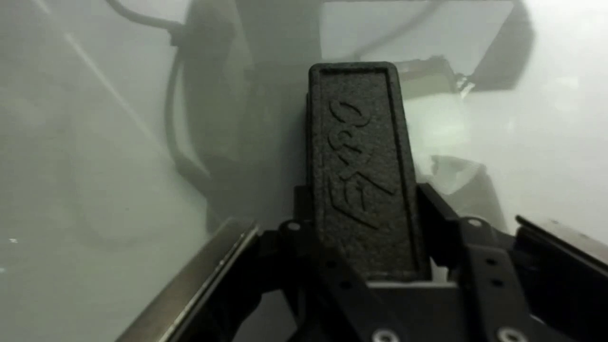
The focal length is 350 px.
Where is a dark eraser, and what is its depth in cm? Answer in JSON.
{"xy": [362, 178], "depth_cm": 15.7}
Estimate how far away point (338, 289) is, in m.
0.085
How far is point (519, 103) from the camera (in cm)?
22.2
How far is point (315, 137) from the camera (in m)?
0.168
